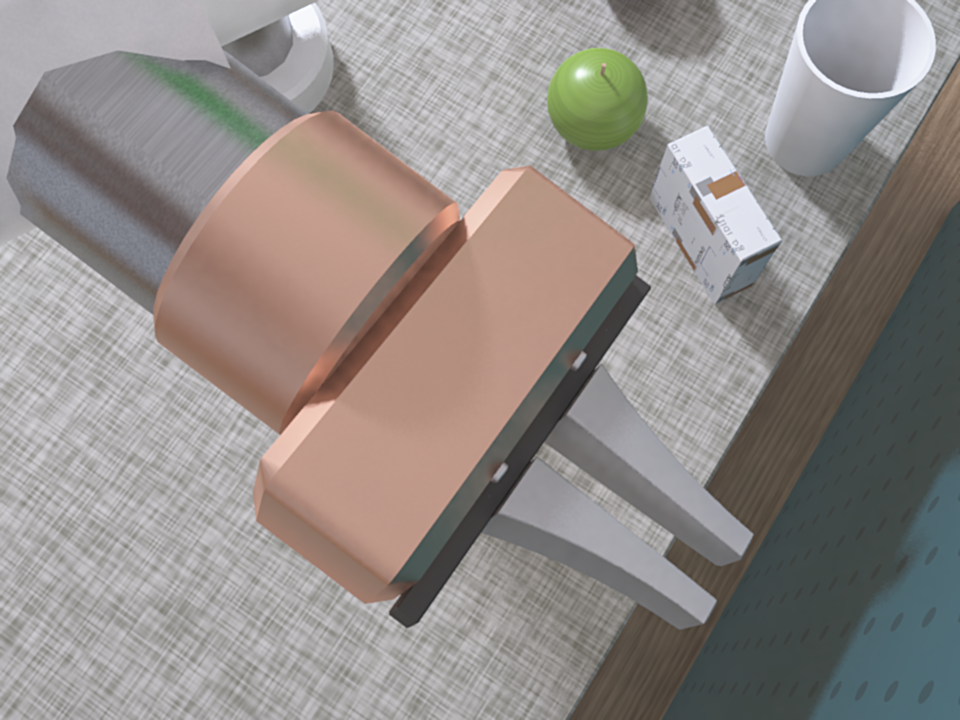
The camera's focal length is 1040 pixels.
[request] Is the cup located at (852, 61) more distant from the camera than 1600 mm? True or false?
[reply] False
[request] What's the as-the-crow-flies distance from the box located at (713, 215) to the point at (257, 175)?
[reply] The distance is about 419 mm.
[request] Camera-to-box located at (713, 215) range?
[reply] 595 mm from the camera.
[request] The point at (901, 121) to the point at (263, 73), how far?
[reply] Straight line: 420 mm.
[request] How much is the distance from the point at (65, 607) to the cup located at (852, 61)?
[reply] About 575 mm.
